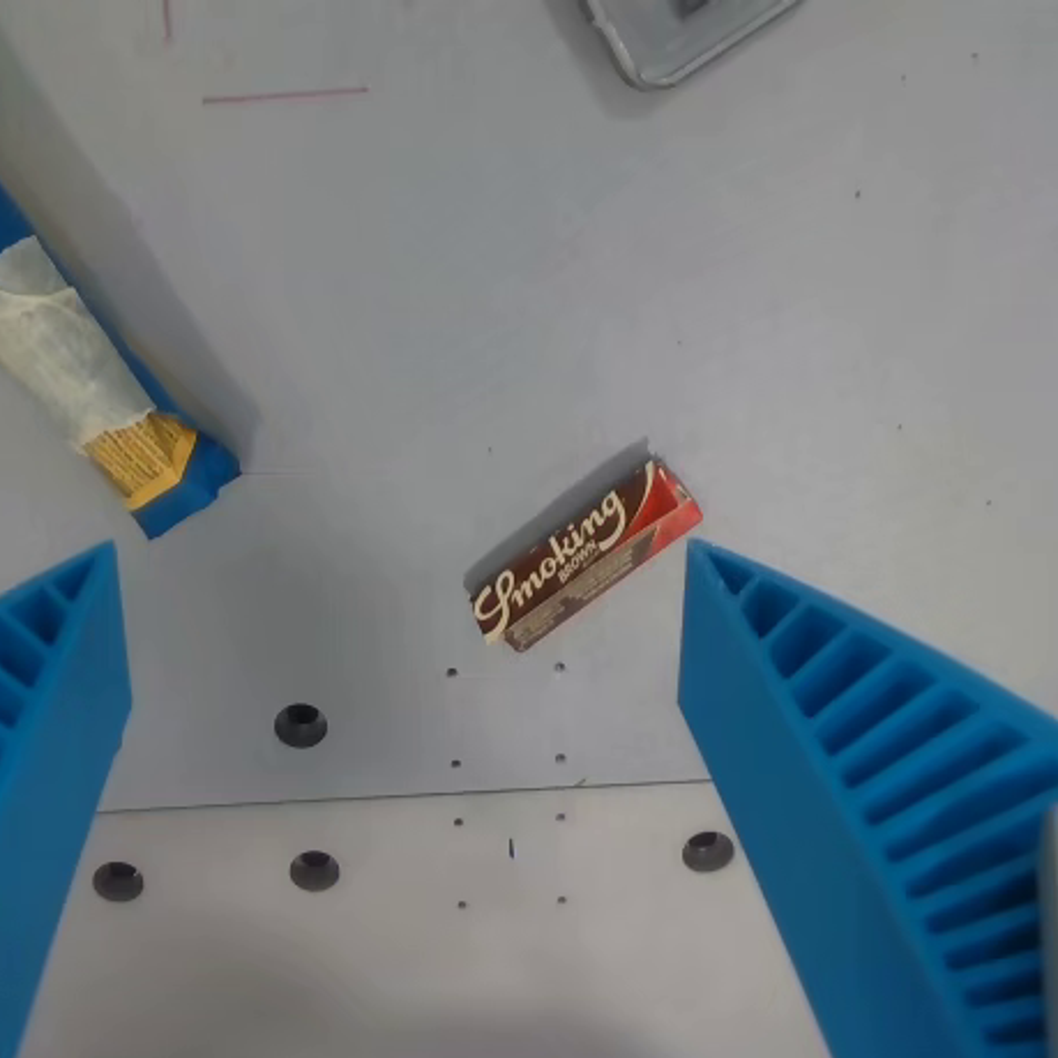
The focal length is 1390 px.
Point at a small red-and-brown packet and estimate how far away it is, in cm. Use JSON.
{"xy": [584, 563], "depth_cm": 42.5}
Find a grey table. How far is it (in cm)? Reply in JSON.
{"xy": [411, 300], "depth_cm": 41.2}
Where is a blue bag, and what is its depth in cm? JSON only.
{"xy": [12, 289], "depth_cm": 37.8}
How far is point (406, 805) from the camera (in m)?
0.49
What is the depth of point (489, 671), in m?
0.47
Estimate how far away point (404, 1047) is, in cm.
53.7
